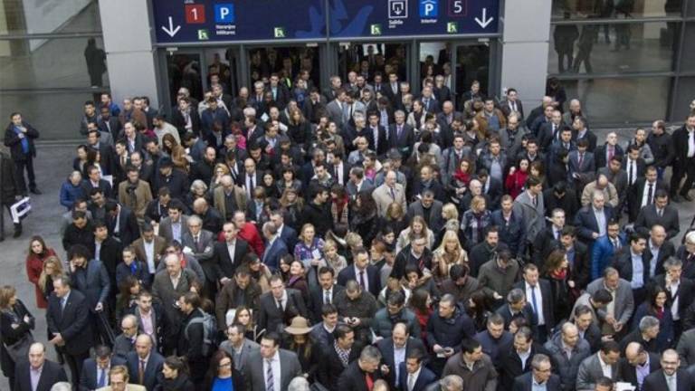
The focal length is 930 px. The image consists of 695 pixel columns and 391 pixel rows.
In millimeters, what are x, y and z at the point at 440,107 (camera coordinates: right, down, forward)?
(1725, -1641, 17234)

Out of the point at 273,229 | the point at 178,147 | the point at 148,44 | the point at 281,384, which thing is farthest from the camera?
the point at 148,44

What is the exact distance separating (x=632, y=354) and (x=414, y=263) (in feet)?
9.17

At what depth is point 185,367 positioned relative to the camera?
927cm

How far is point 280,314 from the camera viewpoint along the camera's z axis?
33.5ft

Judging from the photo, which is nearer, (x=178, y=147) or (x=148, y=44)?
(x=178, y=147)

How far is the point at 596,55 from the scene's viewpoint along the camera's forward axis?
1947 centimetres

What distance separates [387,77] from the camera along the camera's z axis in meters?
18.6

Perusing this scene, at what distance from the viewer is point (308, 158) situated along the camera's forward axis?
14828 mm

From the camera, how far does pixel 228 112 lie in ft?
54.2

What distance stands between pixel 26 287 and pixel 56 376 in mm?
4549

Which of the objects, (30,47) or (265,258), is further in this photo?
(30,47)

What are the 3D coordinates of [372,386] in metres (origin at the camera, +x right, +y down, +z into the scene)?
(0.24, 1.84, 8.91)

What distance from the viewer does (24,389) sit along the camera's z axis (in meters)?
9.41

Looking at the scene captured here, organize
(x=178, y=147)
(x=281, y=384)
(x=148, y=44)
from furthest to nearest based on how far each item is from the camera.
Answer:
1. (x=148, y=44)
2. (x=178, y=147)
3. (x=281, y=384)

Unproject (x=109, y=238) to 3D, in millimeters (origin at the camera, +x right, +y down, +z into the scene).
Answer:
(-3033, 547, 11789)

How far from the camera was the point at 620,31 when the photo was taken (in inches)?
757

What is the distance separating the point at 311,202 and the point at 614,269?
4.12 meters

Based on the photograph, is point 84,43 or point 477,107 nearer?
point 477,107

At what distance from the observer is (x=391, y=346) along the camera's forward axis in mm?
9398

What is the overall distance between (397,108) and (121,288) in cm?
813

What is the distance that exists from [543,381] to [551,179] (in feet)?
19.0

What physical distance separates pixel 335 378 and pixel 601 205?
4.77m
